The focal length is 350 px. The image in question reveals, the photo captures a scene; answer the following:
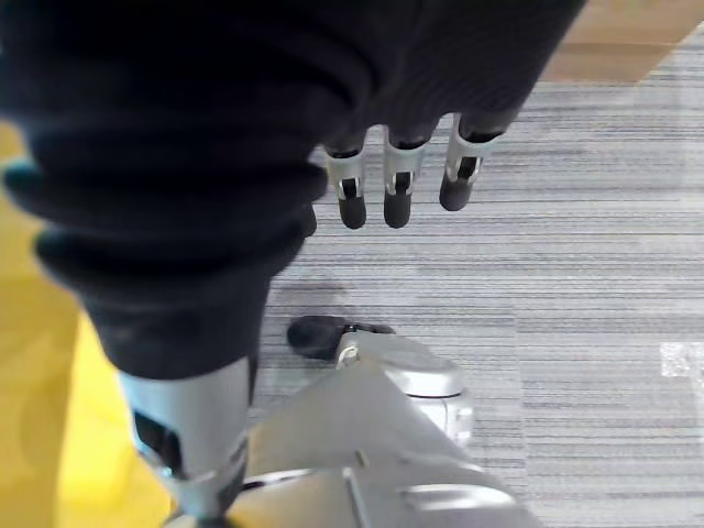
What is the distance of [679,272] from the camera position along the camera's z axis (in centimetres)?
60.0

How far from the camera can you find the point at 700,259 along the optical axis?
0.601m

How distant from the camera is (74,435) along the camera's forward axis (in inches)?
16.66

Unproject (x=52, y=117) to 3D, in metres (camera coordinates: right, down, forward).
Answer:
(-0.036, -0.021, 0.045)

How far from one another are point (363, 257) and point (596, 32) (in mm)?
501

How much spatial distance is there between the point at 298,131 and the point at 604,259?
0.732 m

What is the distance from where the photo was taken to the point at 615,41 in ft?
1.791

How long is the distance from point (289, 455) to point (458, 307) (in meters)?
0.535

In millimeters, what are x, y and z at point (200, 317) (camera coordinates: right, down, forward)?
(-22, 6, 57)

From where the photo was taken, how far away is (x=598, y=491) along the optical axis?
557mm

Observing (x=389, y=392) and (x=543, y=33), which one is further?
(x=389, y=392)

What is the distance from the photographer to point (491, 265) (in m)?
0.616

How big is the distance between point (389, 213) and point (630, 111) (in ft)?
2.413

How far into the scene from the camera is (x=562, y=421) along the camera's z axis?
0.575 metres

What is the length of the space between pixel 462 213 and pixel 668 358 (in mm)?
417

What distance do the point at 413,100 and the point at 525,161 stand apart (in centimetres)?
67.8

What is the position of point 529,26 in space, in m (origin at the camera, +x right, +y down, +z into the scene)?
(0.035, -0.046, 0.063)

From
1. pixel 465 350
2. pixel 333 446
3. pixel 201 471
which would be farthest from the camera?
pixel 465 350

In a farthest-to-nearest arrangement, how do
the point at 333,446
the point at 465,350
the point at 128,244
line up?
the point at 465,350 → the point at 333,446 → the point at 128,244

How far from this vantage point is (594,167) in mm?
634

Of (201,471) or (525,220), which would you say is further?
(525,220)

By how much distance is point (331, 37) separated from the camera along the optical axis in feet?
0.168
